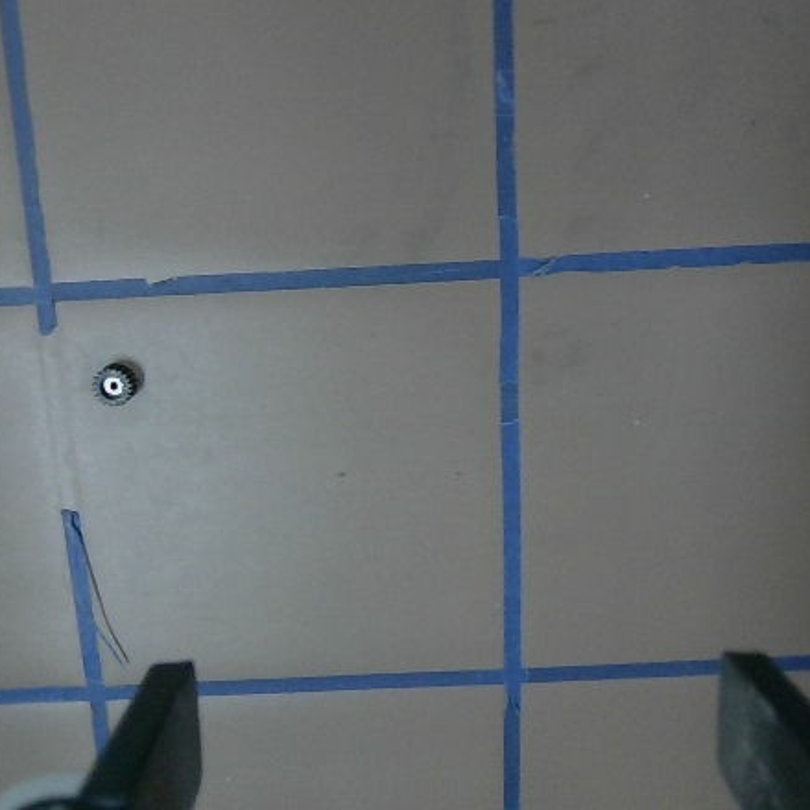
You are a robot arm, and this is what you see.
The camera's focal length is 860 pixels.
Q1. How far is the small black toothed bearing gear from my fingertips (m)?
A1. Approx. 0.340 m

